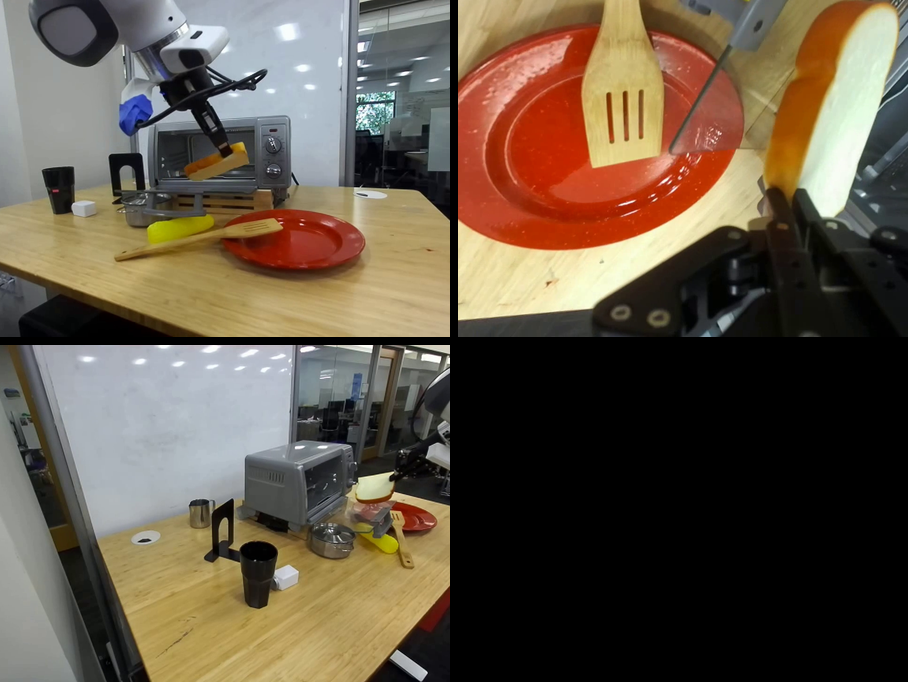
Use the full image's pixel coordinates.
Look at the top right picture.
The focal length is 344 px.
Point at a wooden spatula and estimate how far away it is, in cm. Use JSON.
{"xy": [625, 112], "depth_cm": 25.8}
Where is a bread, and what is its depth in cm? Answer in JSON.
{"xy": [840, 108], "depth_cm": 17.1}
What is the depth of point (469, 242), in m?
0.335
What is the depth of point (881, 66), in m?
0.180
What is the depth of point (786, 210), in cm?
14.2
